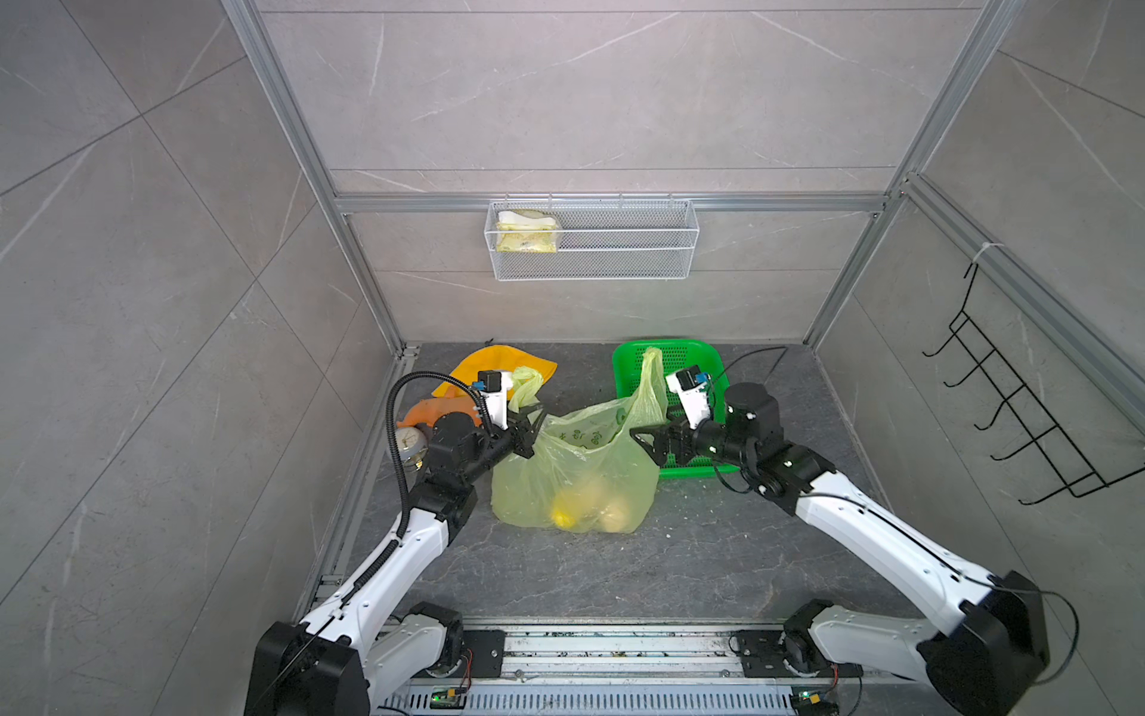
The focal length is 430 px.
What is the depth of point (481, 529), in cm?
89.8
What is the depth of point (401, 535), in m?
0.531
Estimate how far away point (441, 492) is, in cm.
60.1
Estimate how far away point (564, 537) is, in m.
0.887
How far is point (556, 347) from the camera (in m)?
1.226
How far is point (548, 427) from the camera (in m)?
0.762
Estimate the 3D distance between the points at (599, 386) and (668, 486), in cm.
31.9
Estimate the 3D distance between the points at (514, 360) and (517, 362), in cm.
1.0
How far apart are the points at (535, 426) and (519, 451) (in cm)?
5.8
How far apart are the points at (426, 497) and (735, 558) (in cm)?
61.3
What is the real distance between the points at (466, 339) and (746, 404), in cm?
89.8
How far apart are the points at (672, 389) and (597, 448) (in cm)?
15.6
